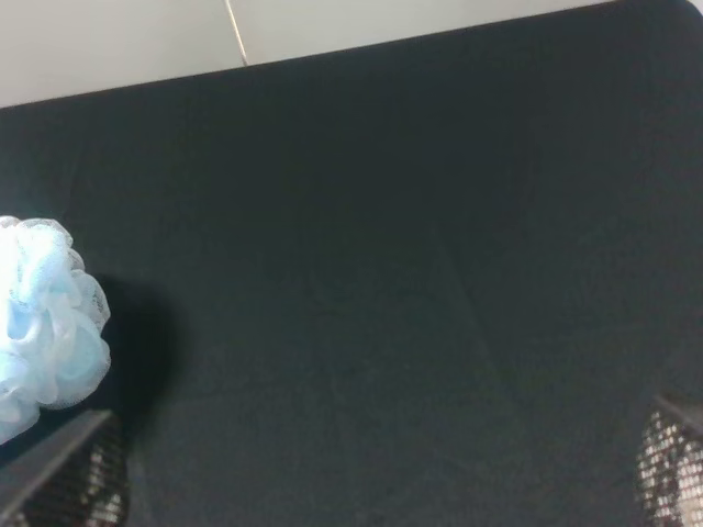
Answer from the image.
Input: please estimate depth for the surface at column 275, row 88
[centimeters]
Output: I'd estimate 63.4 centimeters.
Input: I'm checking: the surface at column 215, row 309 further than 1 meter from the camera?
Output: Nope.
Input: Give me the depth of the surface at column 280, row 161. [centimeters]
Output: Depth: 56.6 centimeters.
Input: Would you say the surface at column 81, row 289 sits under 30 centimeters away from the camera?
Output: Nope.
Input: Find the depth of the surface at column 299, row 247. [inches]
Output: About 19.7 inches.
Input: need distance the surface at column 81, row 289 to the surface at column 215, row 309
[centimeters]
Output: Somewhere around 8.8 centimeters.
